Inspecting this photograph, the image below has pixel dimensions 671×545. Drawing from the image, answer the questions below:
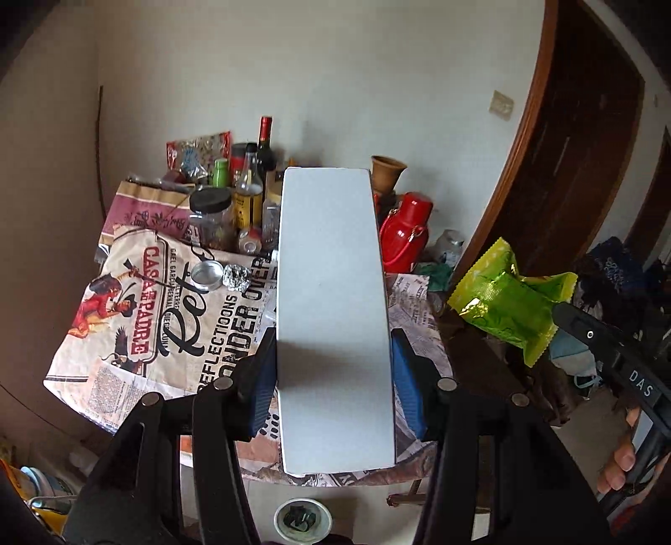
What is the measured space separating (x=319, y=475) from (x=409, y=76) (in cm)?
89.8

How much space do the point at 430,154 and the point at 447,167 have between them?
7.8 cm

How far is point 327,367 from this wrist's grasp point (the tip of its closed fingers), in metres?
0.03

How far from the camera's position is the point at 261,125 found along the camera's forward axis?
1.696ft

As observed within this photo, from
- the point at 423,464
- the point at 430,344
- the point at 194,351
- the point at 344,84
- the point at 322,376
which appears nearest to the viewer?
the point at 322,376

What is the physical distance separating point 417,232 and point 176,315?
0.48 m

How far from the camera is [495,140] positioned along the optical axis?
0.66 meters

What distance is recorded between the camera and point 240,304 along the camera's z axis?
0.45 meters

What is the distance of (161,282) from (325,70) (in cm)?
67.3

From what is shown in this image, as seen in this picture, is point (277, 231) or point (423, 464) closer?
point (423, 464)

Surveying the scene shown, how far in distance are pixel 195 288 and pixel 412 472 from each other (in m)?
0.50

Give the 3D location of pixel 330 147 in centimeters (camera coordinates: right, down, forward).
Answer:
(-1.6, -36.6, 70.9)

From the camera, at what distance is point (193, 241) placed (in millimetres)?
482

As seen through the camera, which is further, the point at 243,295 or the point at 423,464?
the point at 243,295

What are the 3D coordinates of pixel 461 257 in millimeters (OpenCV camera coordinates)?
(522, -51, 978)

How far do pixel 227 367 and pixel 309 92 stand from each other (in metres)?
0.70

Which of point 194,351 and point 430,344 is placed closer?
point 194,351

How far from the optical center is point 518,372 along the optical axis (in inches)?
47.18

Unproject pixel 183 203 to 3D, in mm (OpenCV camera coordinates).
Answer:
(-370, -163, 534)

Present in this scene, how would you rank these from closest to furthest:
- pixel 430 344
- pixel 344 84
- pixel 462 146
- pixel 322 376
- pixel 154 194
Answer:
pixel 322 376, pixel 430 344, pixel 154 194, pixel 344 84, pixel 462 146

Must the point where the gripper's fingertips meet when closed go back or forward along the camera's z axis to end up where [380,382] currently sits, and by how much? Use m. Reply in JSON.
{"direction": "back", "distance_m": 0.026}

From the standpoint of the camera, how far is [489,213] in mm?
829

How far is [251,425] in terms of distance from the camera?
6.2cm

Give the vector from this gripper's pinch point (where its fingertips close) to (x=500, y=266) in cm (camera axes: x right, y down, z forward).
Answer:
(10.9, -3.7, 1.5)

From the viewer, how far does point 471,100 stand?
1.906ft

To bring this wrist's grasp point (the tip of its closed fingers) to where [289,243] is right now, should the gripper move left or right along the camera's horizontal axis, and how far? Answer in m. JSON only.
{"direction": "left", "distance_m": 0.022}

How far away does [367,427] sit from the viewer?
0.319ft
